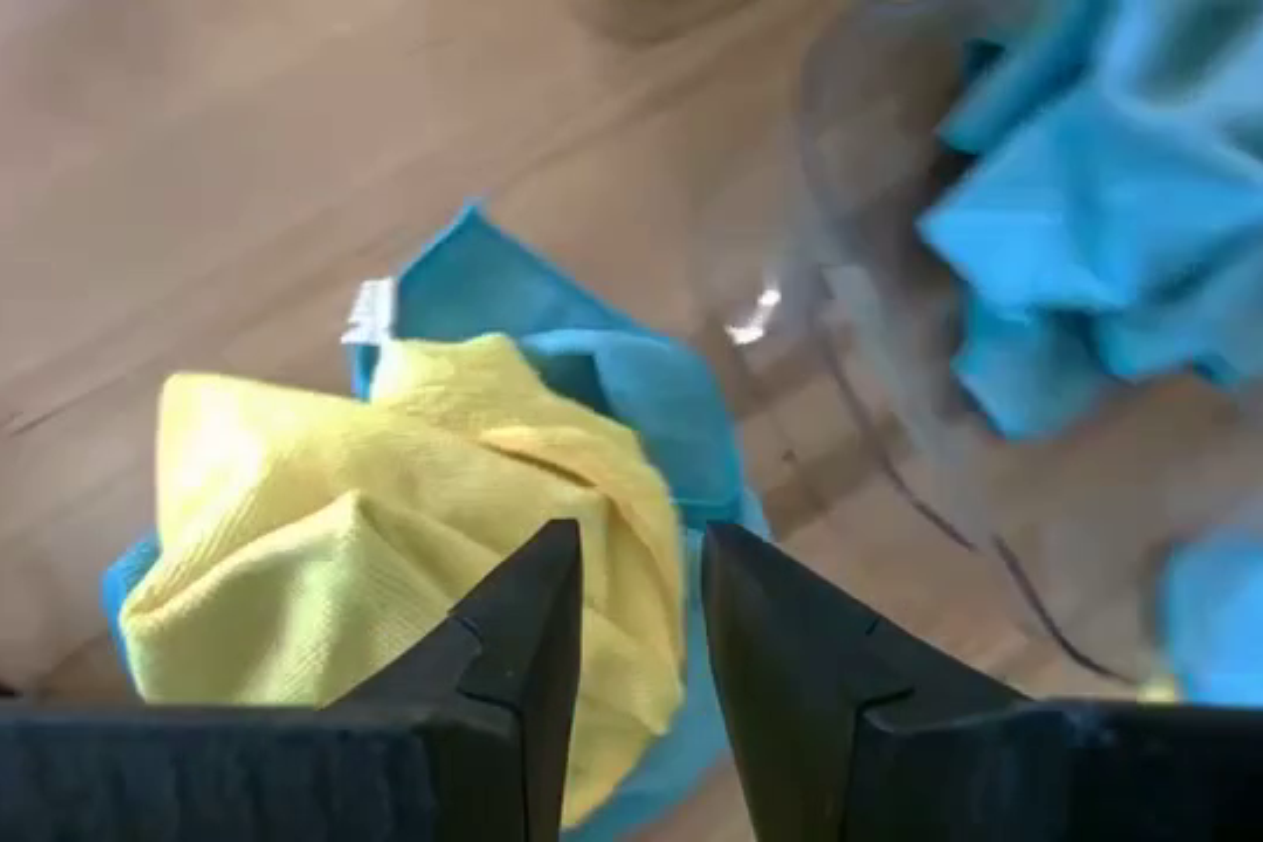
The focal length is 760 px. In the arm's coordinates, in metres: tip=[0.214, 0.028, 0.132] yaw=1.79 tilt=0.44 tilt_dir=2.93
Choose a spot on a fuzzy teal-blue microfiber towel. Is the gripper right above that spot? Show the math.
Fuzzy teal-blue microfiber towel: at (1123, 230)
Where the gripper would land: (532, 507)
Gap right in the picture ≈ 0.160 m
Gap up in the picture ≈ 0.080 m
Picture right, in the arm's axes = (cos(yaw), sin(yaw)) = (cos(1.79), sin(1.79)) = (-0.217, 0.976)
Picture up, in the arm's axes = (-sin(yaw), cos(yaw)) = (-0.976, -0.217)
Move = gap right × picture right + gap up × picture up = 0.160 × (-0.217, 0.976) + 0.080 × (-0.976, -0.217) = (-0.113, 0.139) m
New position = tip + move = (0.214, 0.028) + (-0.113, 0.139) = (0.101, 0.167) m
Distance to move = √((-0.113)² + 0.139²) = 0.179 m
Lined up (within 0.02 m)? 0.179 ≥ 0.02, so no
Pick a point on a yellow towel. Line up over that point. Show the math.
Yellow towel: at (349, 506)
Where the gripper would land: (532, 507)
Gap right in the picture ≈ -0.051 m
Gap up in the picture ≈ 0.004 m
Picture right, in the arm's axes = (cos(yaw), sin(yaw)) = (cos(1.79), sin(1.79)) = (-0.217, 0.976)
Picture up, in the arm's axes = (-sin(yaw), cos(yaw)) = (-0.976, -0.217)
Move = gap right × picture right + gap up × picture up = -0.051 × (-0.217, 0.976) + 0.004 × (-0.976, -0.217) = (0.007, -0.051) m
New position = tip + move = (0.214, 0.028) + (0.007, -0.051) = (0.221, -0.023) m
Distance to move = √(0.007² + (-0.051)²) = 0.051 m
Lined up to begin with (within 0.02 m)? 0.051 ≥ 0.02, so no
